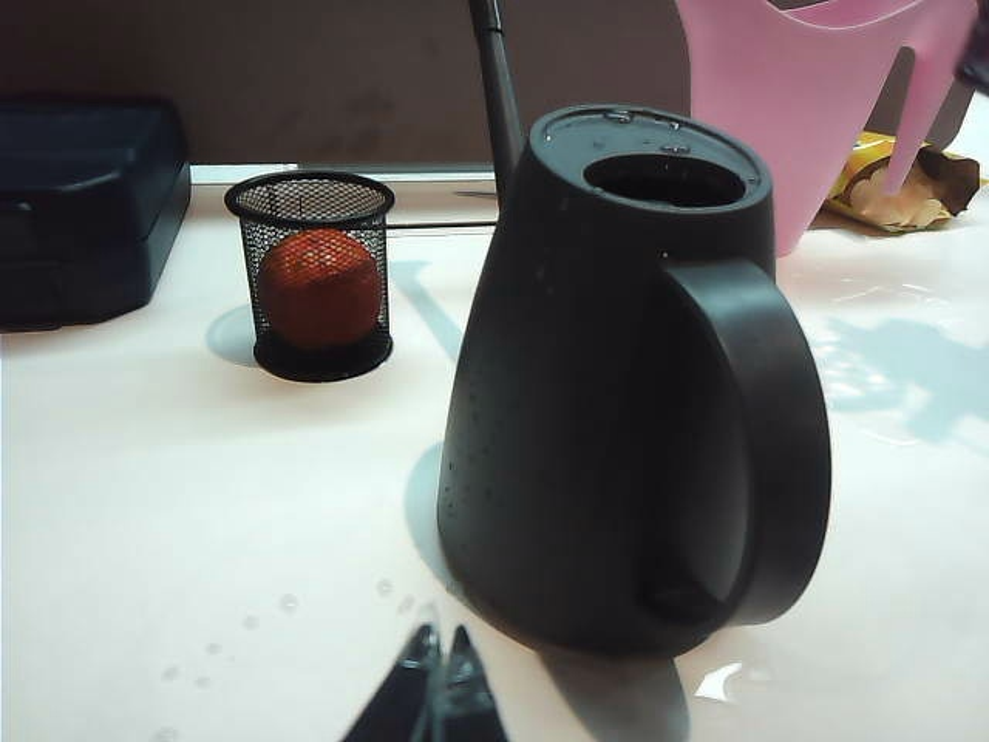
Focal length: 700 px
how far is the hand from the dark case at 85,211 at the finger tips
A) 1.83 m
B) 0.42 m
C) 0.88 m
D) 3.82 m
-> B) 0.42 m
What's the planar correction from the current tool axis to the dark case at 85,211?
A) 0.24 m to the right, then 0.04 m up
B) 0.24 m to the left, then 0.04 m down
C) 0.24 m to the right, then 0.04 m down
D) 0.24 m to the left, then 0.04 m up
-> B) 0.24 m to the left, then 0.04 m down
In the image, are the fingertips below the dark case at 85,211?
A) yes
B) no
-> A) yes
